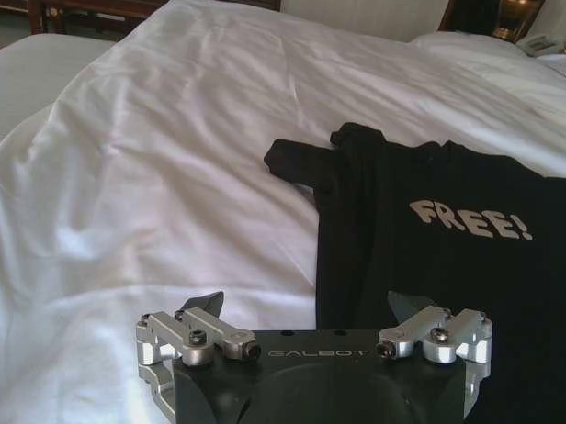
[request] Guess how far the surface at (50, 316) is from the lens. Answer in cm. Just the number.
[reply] 28.6
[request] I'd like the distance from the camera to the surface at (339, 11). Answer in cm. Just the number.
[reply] 326.4
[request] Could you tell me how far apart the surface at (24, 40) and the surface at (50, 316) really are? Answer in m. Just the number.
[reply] 1.366
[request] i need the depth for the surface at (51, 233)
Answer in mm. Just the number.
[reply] 345
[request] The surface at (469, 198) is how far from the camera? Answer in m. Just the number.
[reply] 0.507
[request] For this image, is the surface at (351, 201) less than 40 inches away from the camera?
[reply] Yes.
